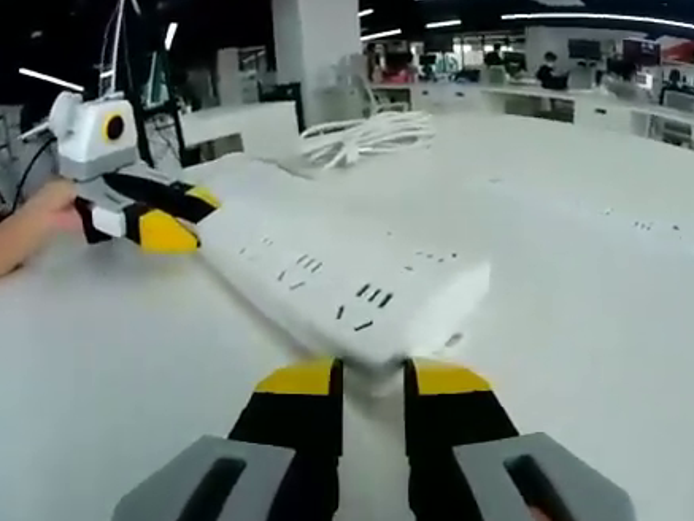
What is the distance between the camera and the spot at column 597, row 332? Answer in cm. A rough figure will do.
14 centimeters
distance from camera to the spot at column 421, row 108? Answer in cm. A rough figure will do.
267 centimeters
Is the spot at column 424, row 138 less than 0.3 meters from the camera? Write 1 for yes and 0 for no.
0
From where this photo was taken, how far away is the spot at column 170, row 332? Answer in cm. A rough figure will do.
18 centimeters
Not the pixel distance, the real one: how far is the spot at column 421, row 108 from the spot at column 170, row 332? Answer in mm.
2942 millimeters
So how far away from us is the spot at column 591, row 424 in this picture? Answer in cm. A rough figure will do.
10 centimeters
